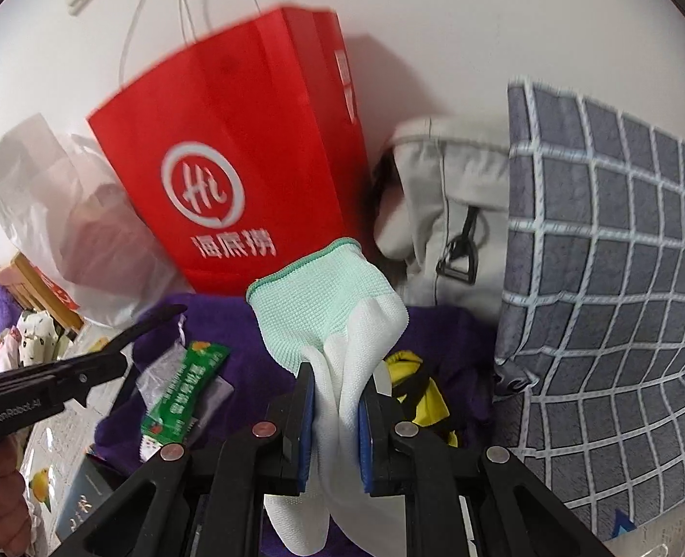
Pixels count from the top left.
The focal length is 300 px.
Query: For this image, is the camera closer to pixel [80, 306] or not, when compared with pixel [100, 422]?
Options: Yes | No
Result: No
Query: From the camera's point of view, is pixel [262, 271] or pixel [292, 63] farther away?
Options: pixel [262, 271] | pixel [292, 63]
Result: pixel [262, 271]
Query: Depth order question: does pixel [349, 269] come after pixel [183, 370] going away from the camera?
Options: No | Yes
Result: No
